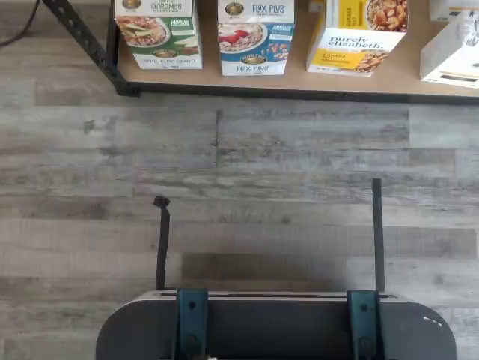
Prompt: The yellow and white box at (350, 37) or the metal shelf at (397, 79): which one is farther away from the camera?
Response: The metal shelf is further.

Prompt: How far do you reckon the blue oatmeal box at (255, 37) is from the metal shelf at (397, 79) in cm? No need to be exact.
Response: Around 34 centimeters.

